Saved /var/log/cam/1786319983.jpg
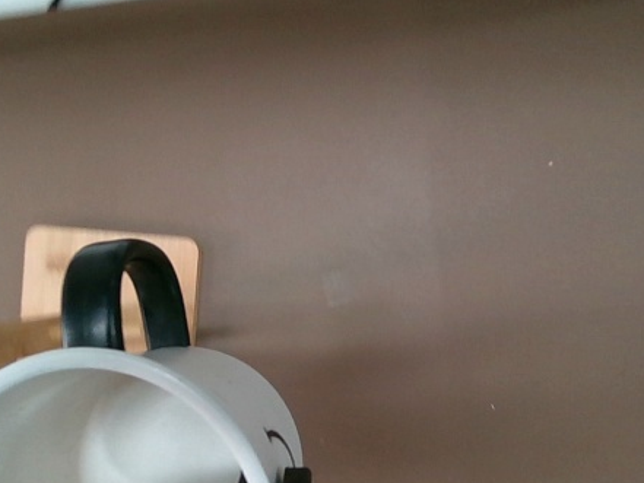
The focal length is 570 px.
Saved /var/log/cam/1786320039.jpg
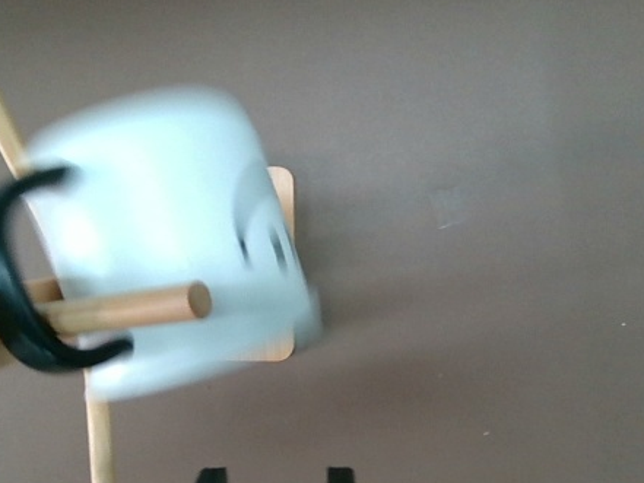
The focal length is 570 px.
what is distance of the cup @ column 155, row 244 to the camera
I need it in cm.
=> About 17.2 cm.
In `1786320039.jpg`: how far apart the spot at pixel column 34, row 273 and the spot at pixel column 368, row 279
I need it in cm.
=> About 28.7 cm, straight-line.
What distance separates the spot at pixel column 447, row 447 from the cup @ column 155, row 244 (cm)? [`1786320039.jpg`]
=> Looks like 38.0 cm.
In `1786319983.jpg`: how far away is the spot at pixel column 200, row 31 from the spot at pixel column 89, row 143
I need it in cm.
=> Close to 14.4 cm.
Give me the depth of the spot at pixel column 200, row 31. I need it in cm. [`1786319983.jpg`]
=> That's 52.7 cm.
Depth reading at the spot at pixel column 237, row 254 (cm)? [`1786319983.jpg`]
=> Roughly 51.3 cm.
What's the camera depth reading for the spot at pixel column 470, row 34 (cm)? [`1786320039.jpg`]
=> It's roughly 46.2 cm from the lens.
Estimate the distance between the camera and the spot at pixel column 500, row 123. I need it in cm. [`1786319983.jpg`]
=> Depth: 51.2 cm.
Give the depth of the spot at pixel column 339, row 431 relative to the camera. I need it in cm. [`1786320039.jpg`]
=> The spot at pixel column 339, row 431 sits about 47.5 cm away.
